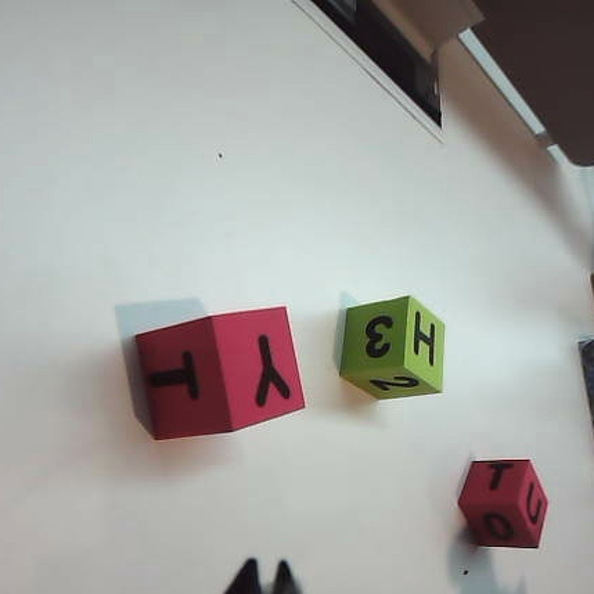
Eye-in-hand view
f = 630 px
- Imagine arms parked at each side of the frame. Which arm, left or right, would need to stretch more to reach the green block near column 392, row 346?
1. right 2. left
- 2. left
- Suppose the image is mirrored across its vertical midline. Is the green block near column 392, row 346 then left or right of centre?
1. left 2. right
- 1. left
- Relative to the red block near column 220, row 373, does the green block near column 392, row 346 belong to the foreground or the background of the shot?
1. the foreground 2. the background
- 2. the background
